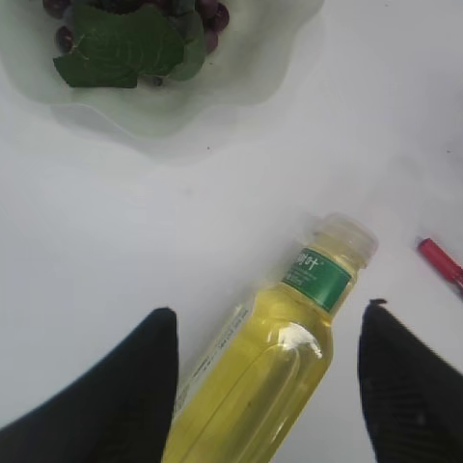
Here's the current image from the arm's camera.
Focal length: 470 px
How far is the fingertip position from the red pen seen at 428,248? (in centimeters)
approximately 25.8 cm
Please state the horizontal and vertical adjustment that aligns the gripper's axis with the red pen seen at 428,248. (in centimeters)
right: 11.9 cm, down: 7.5 cm
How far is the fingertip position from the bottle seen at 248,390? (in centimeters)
approximately 17.0 cm
